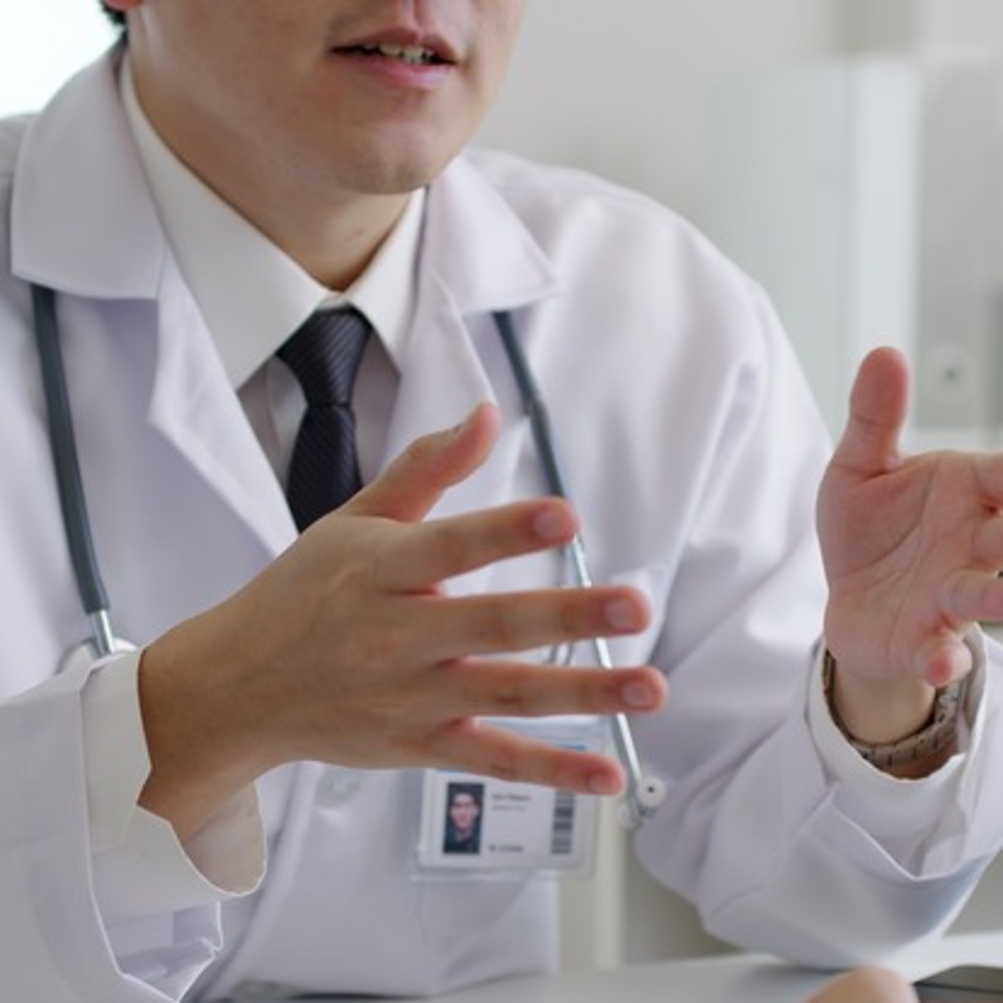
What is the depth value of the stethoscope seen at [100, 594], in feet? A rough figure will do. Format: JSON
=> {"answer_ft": 5}
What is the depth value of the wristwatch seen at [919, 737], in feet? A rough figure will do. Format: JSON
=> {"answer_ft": 5}
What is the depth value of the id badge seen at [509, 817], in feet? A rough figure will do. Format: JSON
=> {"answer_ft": 6}
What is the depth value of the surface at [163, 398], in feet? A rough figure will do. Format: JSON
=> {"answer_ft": 6}
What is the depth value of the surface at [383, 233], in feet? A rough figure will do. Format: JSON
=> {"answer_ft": 6}
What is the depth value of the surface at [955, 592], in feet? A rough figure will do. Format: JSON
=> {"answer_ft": 5}
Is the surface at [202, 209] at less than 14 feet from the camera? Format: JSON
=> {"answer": true}
